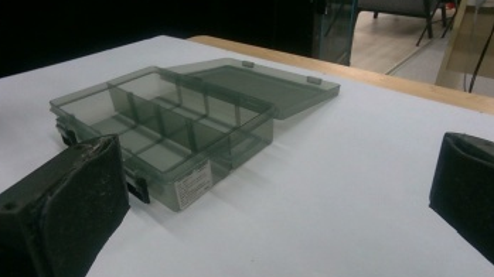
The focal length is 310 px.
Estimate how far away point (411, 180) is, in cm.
25.5
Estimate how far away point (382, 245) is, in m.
0.203
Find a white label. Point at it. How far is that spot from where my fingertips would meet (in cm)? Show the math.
Where the fingertips would meet: pixel (280, 167), depth ≈ 11.2 cm
White label: pixel (194, 184), depth ≈ 23.7 cm
Forward = object depth − fingertip depth = 23.7 − 11.2 = 12.5 cm
Right of the fingertips ≈ -5.6 cm
Down from the fingertips ≈ 2.0 cm
Total distance = √(forward² + right² + down²) = √(12.5² + (-5.6)² + 2.0²) = 13.8 cm
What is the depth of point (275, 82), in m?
0.435
